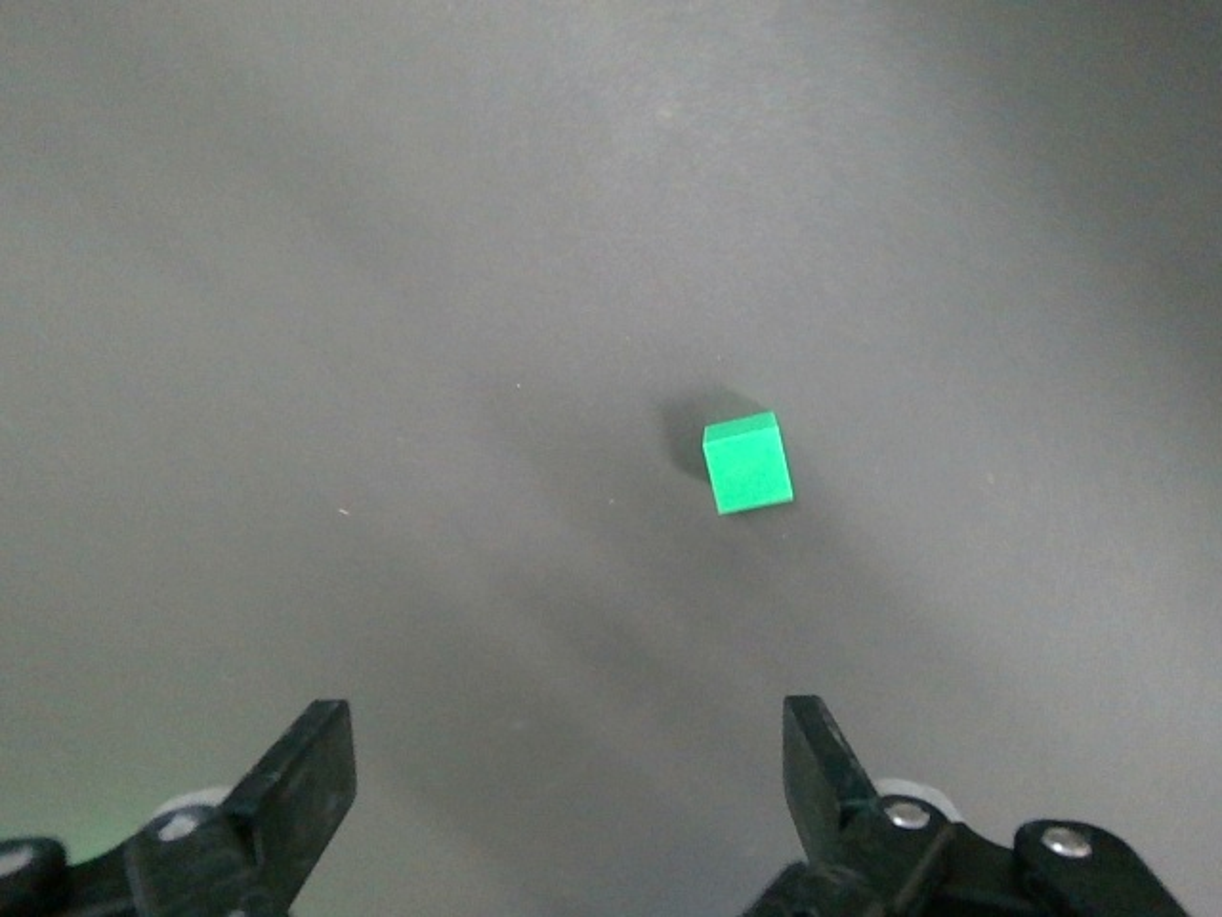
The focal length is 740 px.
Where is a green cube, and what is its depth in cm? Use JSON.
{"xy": [745, 449], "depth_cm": 34.6}
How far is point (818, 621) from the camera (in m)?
0.396
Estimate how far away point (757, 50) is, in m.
0.325
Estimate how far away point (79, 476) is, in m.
0.434
